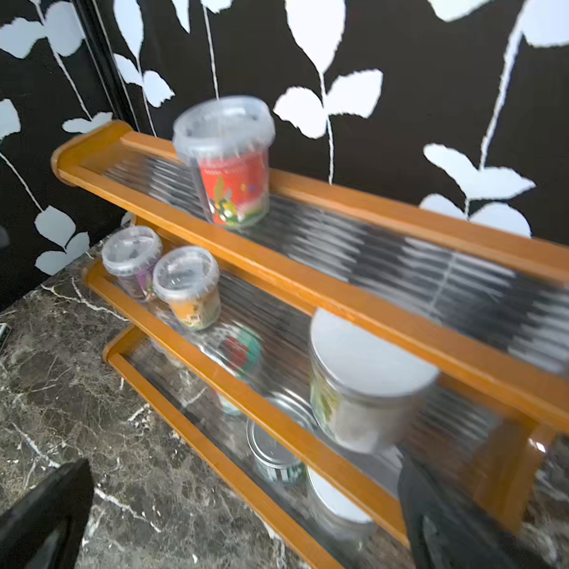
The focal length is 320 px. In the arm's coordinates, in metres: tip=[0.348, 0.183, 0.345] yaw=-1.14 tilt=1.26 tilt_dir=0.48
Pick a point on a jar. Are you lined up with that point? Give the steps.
Jar: at (224, 131)
Going straight down, the gripper lands: below the image
Offset right in the image ~ -0.010 m
Offset up in the image ~ 0.187 m
Image right, in the arm's axes = (cos(yaw), sin(yaw)) = (cos(-1.14), sin(-1.14)) = (0.418, -0.909)
Image up, in the arm's axes = (-sin(yaw), cos(yaw)) = (0.909, 0.418)
Move = offset right * image right + offset up * image up = -0.010 * (0.418, -0.909) + 0.187 * (0.909, 0.418) = (0.166, 0.087) m
Target = tip + move = (0.348, 0.183) + (0.166, 0.087) = (0.514, 0.270) m
Length of the move = sqrt(0.166**2 + 0.087**2) = 0.187 m
Lined up (within 0.02 m)? 0.187 >= 0.02, so no
